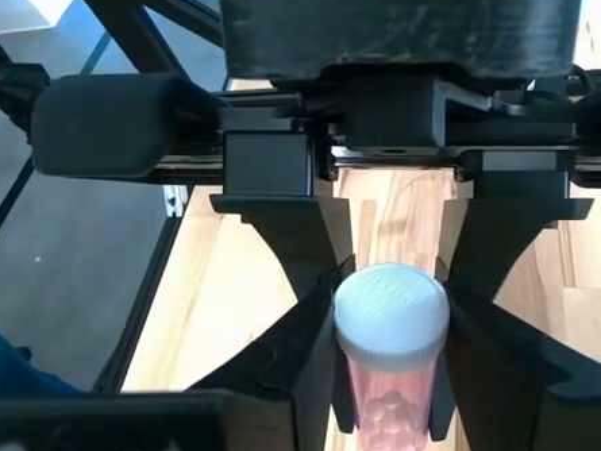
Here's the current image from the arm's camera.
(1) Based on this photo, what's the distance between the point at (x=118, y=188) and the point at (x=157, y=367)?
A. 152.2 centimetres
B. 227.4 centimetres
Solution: A.
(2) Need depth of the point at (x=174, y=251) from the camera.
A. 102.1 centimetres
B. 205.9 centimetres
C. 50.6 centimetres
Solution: C.
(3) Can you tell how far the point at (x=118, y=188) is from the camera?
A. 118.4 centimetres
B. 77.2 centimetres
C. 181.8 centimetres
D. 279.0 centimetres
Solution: C.
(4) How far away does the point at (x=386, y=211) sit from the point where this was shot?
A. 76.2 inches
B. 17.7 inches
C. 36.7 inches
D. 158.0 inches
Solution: B.
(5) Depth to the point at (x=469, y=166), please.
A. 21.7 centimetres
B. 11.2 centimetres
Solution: B.
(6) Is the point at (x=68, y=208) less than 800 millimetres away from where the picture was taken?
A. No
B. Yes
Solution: A.
